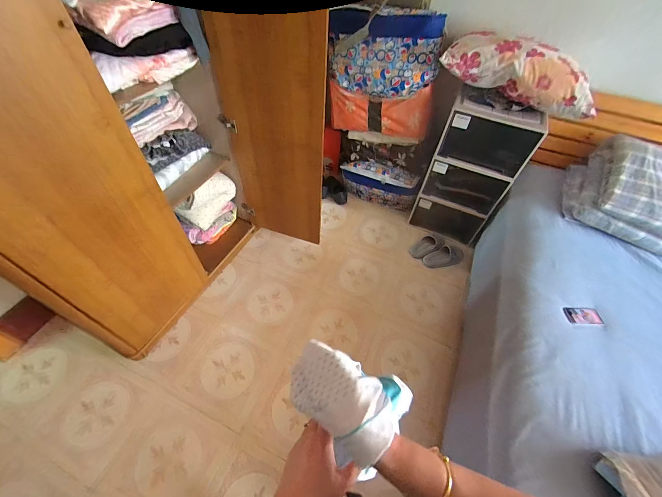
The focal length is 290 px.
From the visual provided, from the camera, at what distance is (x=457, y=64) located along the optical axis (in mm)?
1309

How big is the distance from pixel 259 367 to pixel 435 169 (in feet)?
4.837

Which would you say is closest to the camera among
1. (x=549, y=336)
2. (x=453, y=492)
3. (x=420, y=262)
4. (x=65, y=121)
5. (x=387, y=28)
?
(x=453, y=492)

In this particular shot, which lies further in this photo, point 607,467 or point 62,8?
point 607,467

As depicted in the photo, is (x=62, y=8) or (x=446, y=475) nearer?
(x=446, y=475)

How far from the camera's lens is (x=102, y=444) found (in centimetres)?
123.7

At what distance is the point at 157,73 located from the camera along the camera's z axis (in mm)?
1045

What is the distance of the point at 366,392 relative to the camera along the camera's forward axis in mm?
357

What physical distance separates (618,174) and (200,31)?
187.3cm

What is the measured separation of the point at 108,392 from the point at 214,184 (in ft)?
3.632

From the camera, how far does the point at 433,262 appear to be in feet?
6.463

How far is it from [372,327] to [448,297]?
0.567 m

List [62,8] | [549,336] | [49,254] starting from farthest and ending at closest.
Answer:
[549,336] → [49,254] → [62,8]

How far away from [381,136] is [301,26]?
3.051 ft

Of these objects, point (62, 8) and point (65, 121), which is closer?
point (62, 8)

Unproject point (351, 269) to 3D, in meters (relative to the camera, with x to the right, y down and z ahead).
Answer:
(0.132, 0.135, 1.856)

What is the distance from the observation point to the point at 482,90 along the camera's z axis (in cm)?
139.8

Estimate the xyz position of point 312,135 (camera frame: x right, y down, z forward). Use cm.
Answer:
(-8.0, -48.5, 125.1)

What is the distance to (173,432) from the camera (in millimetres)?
1285

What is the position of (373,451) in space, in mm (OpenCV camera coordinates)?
(47, 225, 325)

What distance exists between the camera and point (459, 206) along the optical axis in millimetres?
1821

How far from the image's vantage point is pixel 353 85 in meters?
1.637

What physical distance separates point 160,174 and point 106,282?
0.540 m
